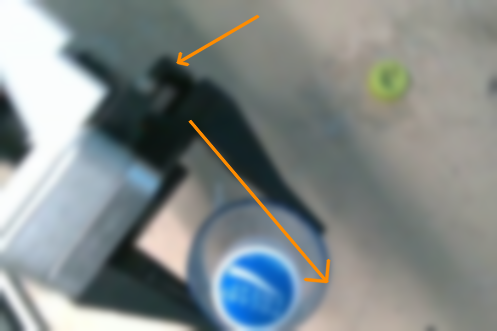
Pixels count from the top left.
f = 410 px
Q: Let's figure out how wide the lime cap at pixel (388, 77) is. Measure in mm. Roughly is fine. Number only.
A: 31
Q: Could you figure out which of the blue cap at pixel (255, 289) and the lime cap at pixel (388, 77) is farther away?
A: lime cap
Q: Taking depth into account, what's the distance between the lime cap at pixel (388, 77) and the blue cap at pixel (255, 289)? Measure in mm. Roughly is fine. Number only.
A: 237
